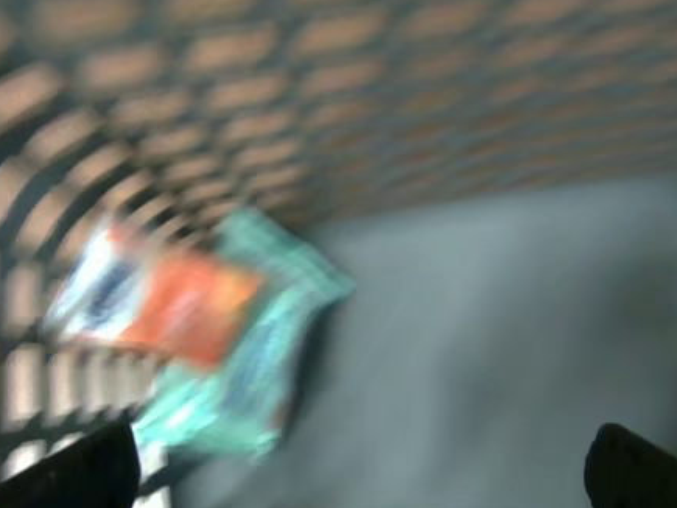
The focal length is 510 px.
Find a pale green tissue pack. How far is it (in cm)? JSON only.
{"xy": [212, 413], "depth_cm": 24.9}
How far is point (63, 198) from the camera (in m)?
0.205
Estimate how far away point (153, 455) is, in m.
0.266
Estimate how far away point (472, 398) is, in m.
0.300
